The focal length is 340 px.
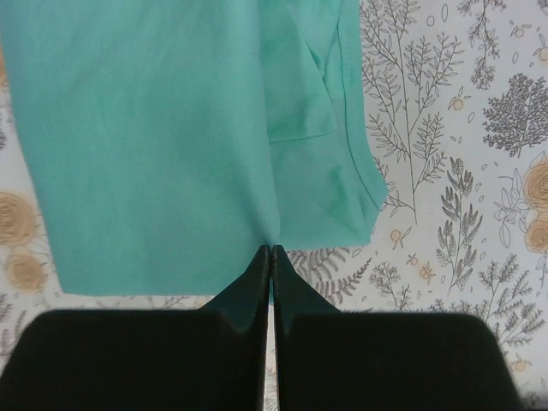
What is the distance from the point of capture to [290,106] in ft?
0.744

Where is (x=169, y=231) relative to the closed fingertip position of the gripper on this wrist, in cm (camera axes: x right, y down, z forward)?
(-7.1, -0.4, 8.1)

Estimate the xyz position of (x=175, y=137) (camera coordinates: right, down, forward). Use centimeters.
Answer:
(-6.5, -4.8, 22.2)

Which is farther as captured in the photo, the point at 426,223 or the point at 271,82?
the point at 426,223

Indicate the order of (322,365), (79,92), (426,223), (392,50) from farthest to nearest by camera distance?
1. (426,223)
2. (392,50)
3. (79,92)
4. (322,365)

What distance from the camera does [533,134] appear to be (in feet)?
0.834

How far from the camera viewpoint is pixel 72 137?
0.712 ft

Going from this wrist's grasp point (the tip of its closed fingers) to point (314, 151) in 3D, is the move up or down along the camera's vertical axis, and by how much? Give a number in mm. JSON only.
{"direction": "up", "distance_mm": 60}

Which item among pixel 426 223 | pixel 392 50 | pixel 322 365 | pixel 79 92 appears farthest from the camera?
pixel 426 223

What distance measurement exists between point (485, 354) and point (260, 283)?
7.2 centimetres

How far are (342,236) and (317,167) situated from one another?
0.185 feet

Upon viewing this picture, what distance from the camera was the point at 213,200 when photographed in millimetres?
230

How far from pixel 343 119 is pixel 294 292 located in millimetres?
176

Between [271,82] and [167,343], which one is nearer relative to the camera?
[167,343]

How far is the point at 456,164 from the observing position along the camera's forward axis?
0.255 meters

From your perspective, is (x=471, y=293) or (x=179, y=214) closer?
(x=179, y=214)

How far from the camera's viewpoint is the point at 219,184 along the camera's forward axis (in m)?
0.228

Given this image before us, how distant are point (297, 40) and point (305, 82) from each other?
0.087ft

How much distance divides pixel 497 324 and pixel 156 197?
0.297m

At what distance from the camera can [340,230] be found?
0.251 meters

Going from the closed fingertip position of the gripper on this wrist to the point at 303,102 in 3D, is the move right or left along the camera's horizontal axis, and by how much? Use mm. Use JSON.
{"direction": "right", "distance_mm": 21}

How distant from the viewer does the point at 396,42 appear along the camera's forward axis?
23.5 centimetres

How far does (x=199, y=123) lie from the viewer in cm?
21.9

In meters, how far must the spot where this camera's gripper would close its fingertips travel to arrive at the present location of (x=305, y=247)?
0.110

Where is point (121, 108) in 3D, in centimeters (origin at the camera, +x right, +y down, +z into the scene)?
(-9.8, -6.5, 21.4)

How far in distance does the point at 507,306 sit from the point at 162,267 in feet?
0.926

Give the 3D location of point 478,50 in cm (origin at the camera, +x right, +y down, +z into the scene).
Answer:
(14.7, -11.5, 24.0)
